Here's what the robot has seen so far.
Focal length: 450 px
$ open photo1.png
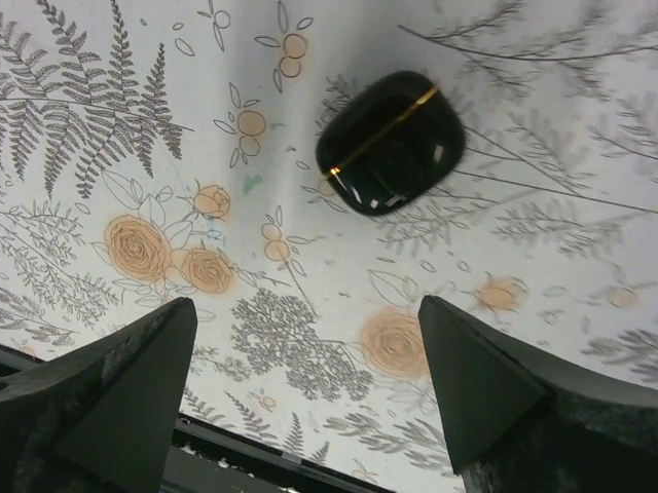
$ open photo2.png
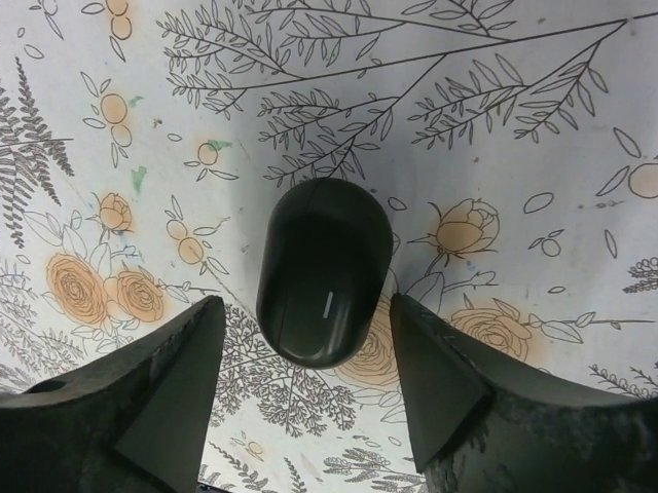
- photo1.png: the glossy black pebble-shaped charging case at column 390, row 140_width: 5.2 centimeters.
